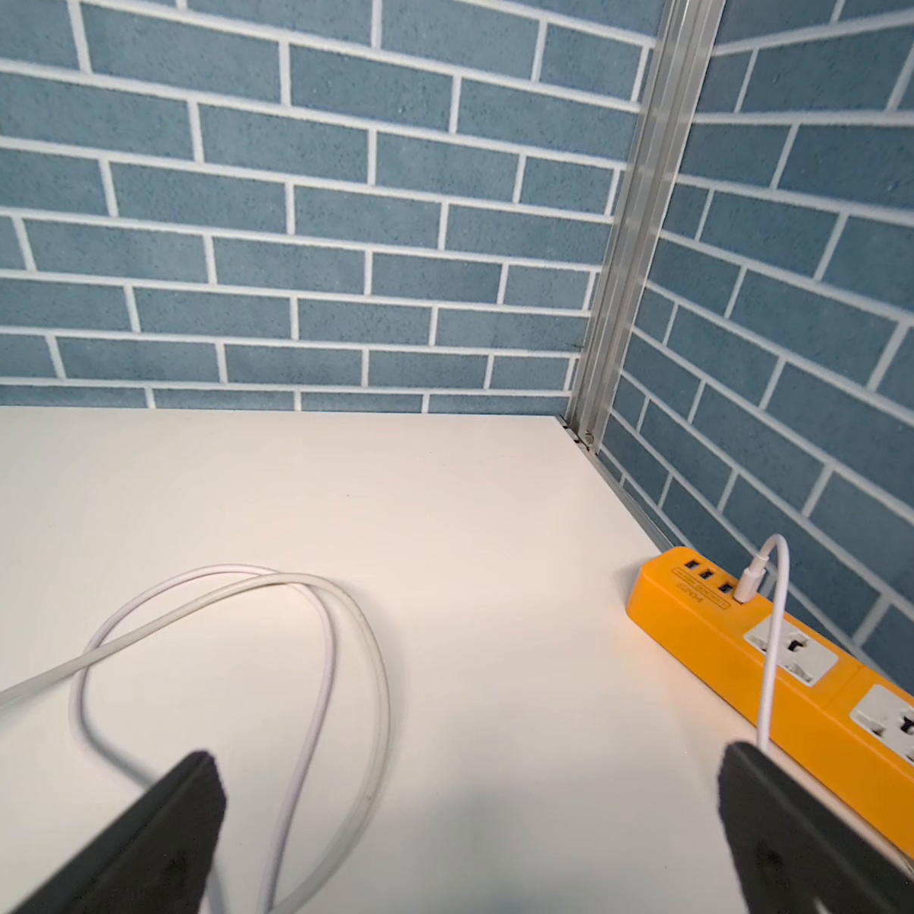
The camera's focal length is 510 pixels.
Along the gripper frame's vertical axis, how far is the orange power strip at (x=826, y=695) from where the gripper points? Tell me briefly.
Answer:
You'd move 10.1cm down.
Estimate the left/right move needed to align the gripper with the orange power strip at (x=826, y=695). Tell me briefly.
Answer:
16.7cm right, more or less.
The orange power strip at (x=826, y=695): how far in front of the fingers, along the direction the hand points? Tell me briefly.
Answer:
10.7cm ahead.
